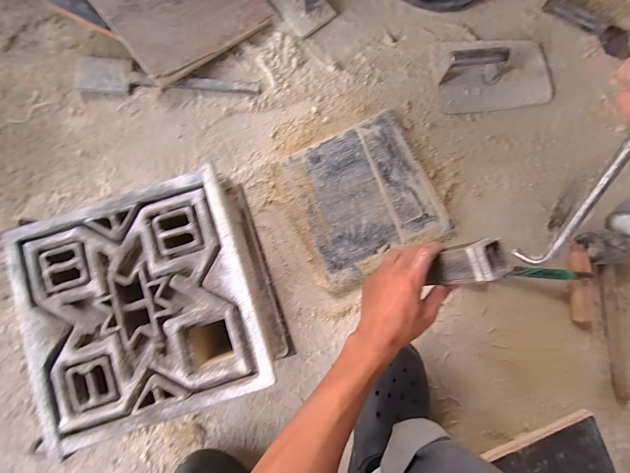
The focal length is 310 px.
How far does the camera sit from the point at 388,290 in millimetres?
363

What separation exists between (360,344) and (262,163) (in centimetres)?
37.1

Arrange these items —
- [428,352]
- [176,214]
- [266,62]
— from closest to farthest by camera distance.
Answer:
[176,214] < [428,352] < [266,62]

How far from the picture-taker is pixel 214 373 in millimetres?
300

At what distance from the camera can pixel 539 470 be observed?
0.447m

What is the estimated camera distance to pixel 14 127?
56.6 centimetres

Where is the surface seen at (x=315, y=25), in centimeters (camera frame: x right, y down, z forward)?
(0.0, -40.7, 59.5)

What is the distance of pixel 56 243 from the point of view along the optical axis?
0.317 m

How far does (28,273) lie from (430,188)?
1.876ft

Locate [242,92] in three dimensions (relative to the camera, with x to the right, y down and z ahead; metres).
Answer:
(-0.136, -0.270, 0.581)

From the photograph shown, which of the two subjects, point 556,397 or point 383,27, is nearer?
point 556,397

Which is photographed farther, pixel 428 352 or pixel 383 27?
pixel 383 27

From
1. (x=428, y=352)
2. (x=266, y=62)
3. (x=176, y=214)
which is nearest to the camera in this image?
(x=176, y=214)

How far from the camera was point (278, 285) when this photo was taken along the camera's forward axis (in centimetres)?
55.0

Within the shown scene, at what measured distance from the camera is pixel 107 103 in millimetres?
566

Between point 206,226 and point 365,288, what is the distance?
207 mm

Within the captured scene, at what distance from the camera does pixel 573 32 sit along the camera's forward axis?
602 millimetres

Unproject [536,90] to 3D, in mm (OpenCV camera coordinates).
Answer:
(430, -283, 600)

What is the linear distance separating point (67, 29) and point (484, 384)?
38.91 inches

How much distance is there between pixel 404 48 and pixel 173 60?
1.414 ft

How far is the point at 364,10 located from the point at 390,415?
728 mm

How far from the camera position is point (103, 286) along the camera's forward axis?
31.0 centimetres

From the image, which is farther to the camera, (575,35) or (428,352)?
(575,35)
